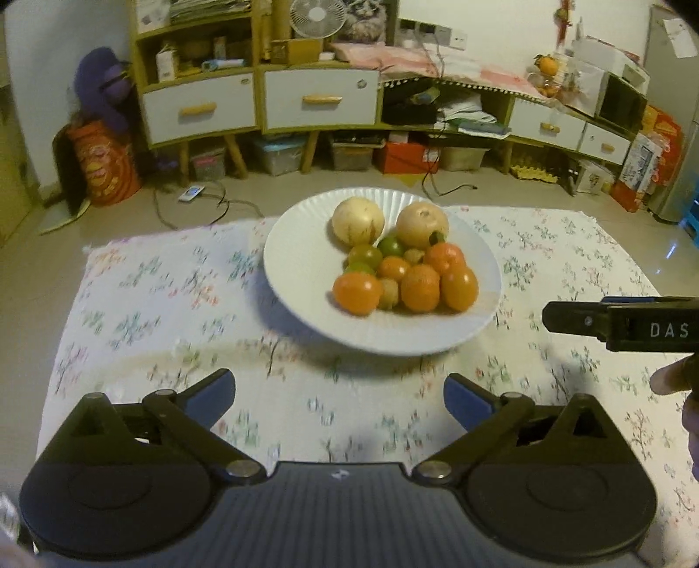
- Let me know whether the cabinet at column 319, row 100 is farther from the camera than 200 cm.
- No.
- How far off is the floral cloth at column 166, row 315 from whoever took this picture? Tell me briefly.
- Roughly 25.9 cm.
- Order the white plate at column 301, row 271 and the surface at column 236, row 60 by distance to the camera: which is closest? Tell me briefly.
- It looks like the white plate at column 301, row 271 is nearer.
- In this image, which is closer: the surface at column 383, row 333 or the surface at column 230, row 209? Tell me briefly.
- That would be the surface at column 383, row 333.
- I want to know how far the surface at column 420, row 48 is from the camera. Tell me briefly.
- Roughly 93.2 cm from the viewpoint.
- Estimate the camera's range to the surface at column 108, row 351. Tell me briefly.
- I'd estimate 22.9 cm.
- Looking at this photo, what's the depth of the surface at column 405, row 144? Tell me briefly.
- Looks like 105.5 cm.
